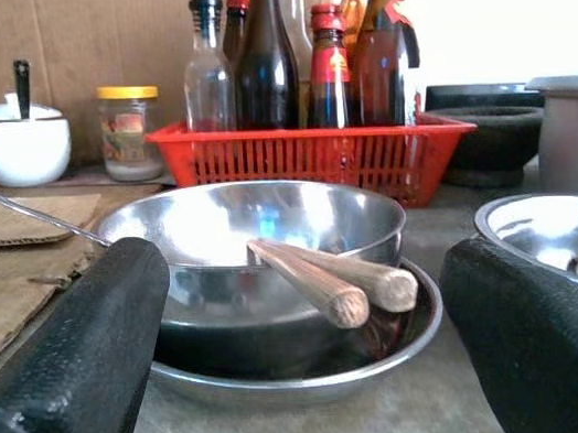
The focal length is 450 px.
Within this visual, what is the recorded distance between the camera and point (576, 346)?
0.064 m

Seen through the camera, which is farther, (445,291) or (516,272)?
(445,291)

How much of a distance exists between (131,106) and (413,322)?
18.30 inches

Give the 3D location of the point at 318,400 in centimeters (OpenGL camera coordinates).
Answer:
(1.1, -6.8, -16.6)

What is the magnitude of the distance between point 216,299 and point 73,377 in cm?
11.3

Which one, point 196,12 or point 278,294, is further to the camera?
point 196,12

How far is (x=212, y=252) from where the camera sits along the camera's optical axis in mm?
264

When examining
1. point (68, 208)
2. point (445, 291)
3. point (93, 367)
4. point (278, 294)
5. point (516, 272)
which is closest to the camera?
point (93, 367)

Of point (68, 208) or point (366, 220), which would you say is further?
point (68, 208)

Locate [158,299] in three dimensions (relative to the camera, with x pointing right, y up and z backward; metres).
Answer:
(-0.027, -0.017, -0.091)

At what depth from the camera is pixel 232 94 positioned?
0.445m

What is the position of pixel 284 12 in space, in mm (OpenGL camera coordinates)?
(-6, 220, -483)

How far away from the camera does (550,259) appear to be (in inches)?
10.17

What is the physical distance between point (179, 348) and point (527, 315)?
0.136 metres

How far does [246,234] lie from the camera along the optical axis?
27.2 cm

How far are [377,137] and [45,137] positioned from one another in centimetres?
40.8

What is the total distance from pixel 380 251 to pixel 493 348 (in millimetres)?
93

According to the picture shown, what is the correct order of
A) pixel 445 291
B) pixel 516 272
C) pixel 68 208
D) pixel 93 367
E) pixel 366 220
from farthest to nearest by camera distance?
pixel 68 208 → pixel 366 220 → pixel 445 291 → pixel 516 272 → pixel 93 367

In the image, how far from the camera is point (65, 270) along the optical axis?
294mm

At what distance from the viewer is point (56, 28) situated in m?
0.599

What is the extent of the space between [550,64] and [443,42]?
155 millimetres

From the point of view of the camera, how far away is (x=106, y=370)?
6.2 centimetres

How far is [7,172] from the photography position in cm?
53.7
